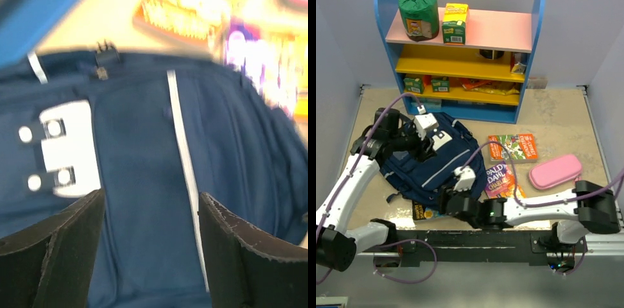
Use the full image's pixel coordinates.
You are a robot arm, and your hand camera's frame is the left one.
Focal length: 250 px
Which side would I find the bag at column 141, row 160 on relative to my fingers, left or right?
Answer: left
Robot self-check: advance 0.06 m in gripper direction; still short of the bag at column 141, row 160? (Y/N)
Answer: Y
